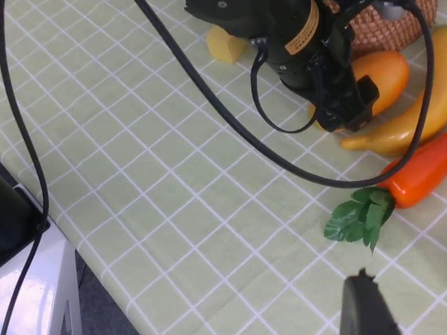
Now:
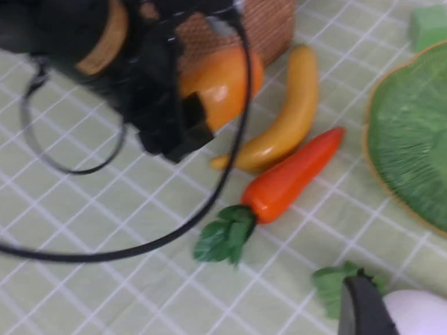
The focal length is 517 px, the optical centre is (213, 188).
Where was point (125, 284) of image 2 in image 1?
[256, 254]
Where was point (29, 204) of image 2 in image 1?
[166, 171]
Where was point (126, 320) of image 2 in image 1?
[257, 288]
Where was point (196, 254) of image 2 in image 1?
[326, 233]
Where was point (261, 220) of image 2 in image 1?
[398, 205]
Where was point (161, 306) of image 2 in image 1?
[292, 278]
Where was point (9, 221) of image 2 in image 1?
[148, 185]
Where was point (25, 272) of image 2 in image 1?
[164, 232]
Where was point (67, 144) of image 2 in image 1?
[201, 118]
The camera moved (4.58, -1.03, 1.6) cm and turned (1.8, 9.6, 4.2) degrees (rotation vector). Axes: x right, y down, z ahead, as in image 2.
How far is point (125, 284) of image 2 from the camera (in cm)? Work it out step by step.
Same point in image 1: (256, 254)
Lens distortion: small
With the camera's turn undone = (256, 254) rotated by (-1.8, -9.6, -4.2) degrees = (175, 270)
Parallax in x = 175 - 125 = 50 px
Pixels from centre = 175 - 213 = -38 px
Depth = (focal length * move right - pixels from centre * move ahead) / parallax = (517 * 4.58 - (-38) * 1.6) / 50 = (2367.86 - (-60.8)) / 50 = 2428.66 / 50 = 48.6 cm
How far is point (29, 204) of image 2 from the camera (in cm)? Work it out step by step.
Same point in image 1: (166, 171)
Lens distortion: small
With the camera's turn undone = (166, 171) rotated by (-1.8, -9.6, -4.2) degrees = (76, 194)
Parallax in x = 76 - 29 = 47 px
Pixels from centre = 76 - 213 = -137 px
Depth = (focal length * move right - pixels from centre * move ahead) / parallax = (517 * 4.58 - (-137) * 1.6) / 47 = (2367.86 - (-219.2)) / 47 = 2587.06 / 47 = 55.0 cm
